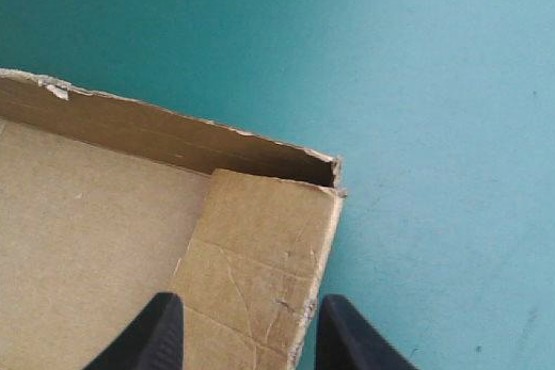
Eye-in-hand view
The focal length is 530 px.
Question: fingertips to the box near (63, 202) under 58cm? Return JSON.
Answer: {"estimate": true}

